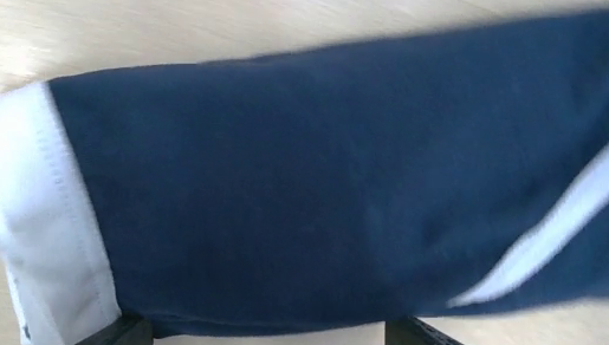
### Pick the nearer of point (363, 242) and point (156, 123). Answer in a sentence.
Point (156, 123) is closest.

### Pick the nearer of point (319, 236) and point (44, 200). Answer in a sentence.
Point (44, 200) is closest.

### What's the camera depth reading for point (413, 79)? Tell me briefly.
Roughly 13.5 centimetres.

